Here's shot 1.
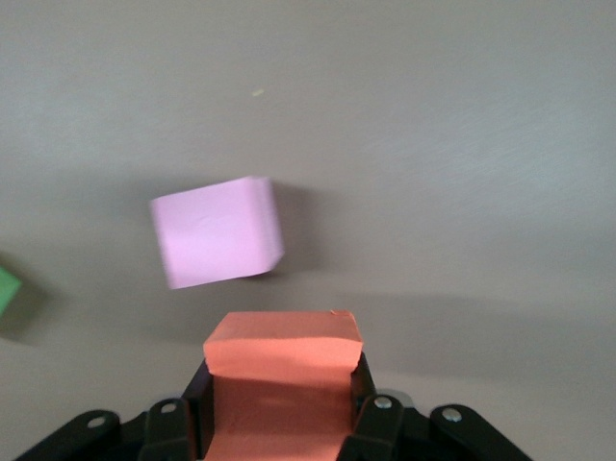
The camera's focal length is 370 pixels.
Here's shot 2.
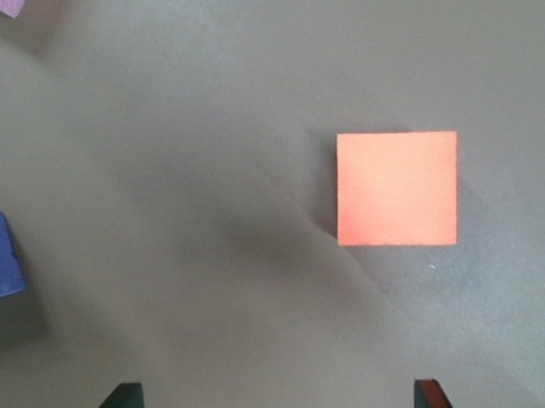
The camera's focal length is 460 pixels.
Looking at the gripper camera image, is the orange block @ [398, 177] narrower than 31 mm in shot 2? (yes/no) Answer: no
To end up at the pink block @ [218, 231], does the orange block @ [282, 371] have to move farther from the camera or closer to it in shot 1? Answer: farther
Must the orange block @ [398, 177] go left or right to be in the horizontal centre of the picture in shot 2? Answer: left
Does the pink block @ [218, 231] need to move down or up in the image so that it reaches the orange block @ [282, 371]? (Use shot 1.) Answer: down
